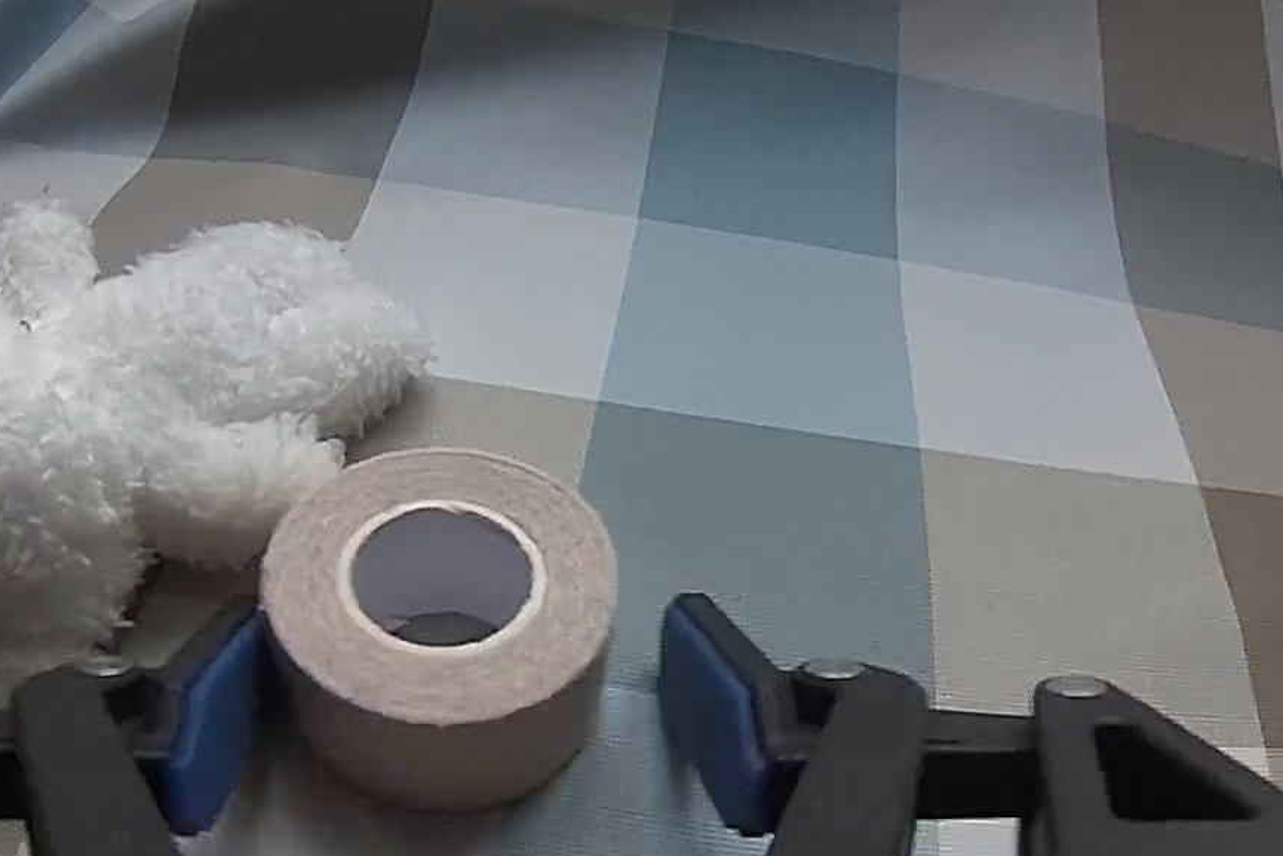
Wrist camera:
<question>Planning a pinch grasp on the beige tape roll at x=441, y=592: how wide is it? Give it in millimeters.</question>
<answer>~42 mm.</answer>
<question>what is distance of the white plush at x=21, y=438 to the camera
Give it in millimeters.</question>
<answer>~136 mm.</answer>
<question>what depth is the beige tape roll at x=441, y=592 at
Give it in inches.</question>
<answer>~6.0 in.</answer>
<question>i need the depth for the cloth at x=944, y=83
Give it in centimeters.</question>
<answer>~27.1 cm.</answer>
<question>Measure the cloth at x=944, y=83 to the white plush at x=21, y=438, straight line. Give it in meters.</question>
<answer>~0.242 m.</answer>
